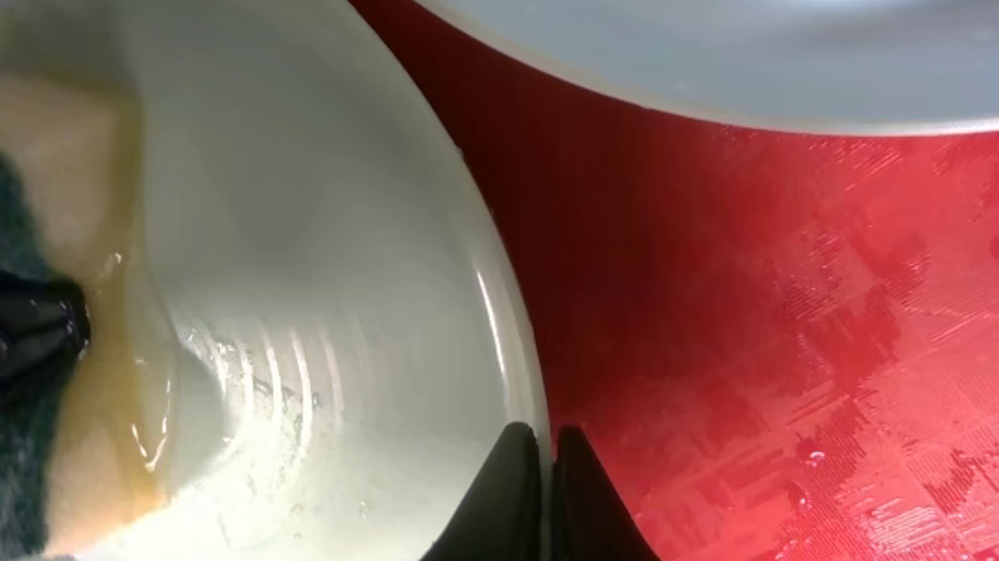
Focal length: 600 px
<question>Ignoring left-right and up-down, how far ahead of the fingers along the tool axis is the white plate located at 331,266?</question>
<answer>1.1 inches</answer>
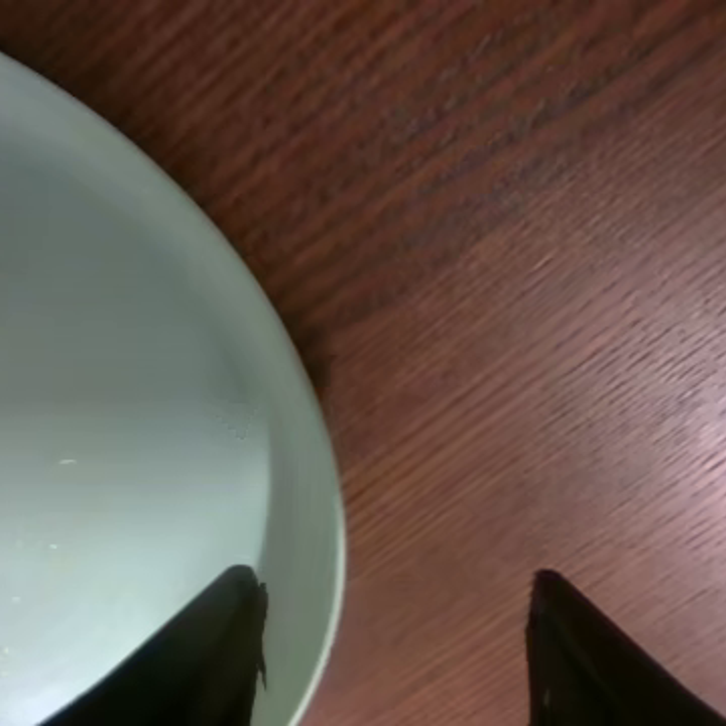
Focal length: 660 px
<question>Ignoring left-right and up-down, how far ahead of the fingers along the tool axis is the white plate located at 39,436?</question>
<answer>1.6 inches</answer>
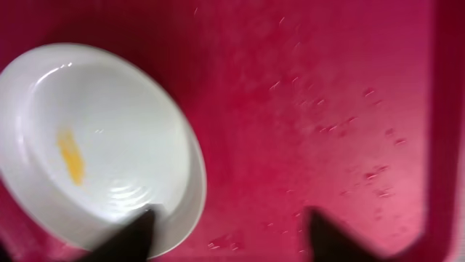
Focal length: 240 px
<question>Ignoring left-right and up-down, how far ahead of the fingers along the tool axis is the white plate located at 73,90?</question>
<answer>4.3 inches</answer>
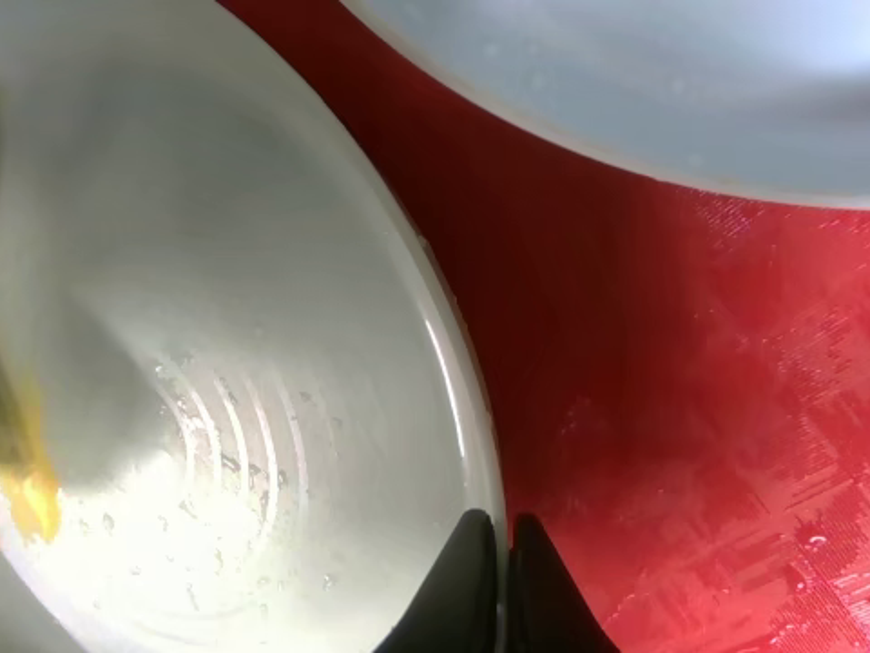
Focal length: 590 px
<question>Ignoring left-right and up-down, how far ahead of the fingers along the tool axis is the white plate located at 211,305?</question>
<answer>1.3 inches</answer>
